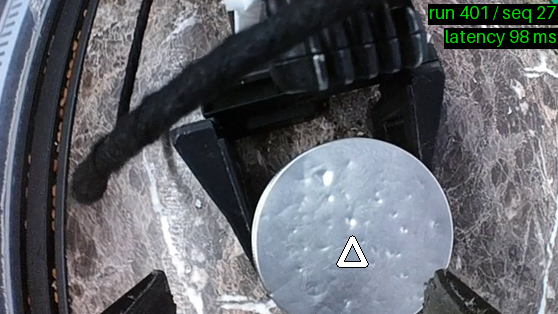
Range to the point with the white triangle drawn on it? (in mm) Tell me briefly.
Depth: 119 millimetres.
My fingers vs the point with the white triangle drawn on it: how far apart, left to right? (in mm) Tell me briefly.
Maybe 20 millimetres to the right.
